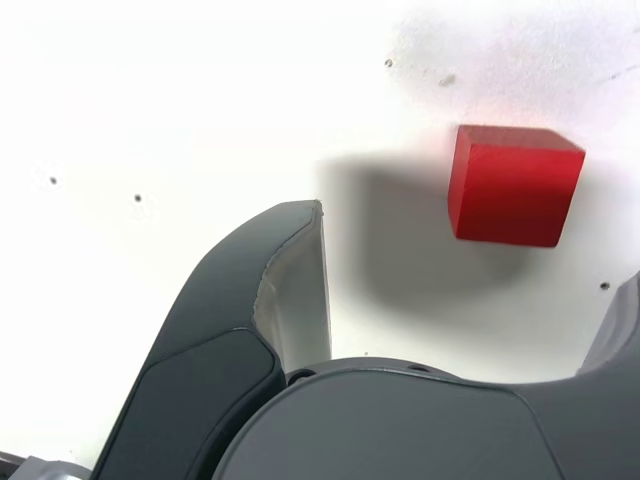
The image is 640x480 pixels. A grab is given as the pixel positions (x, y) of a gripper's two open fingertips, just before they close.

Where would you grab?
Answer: [[408, 158], [609, 164]]

